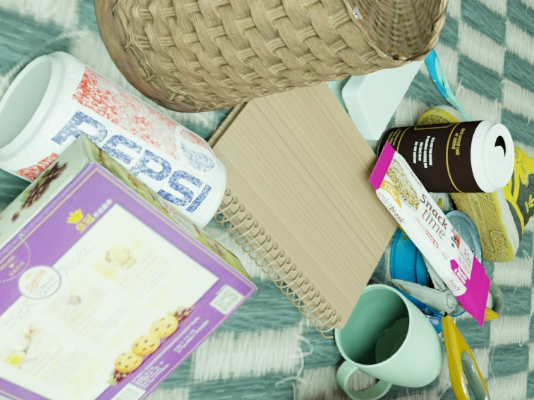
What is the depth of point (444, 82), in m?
0.774
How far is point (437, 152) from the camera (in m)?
0.629
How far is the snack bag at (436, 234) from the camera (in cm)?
63.8
